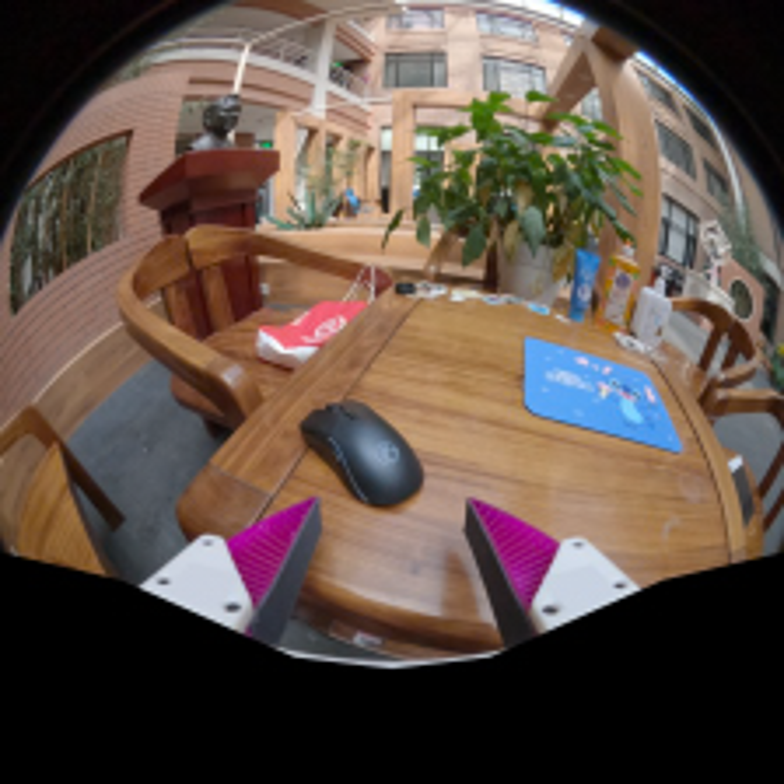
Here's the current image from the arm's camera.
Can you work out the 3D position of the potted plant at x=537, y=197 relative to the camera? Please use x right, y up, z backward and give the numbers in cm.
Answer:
(52.1, 69.6, -84.5)
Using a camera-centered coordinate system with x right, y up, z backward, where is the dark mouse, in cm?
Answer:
(-1.5, -5.3, -23.2)
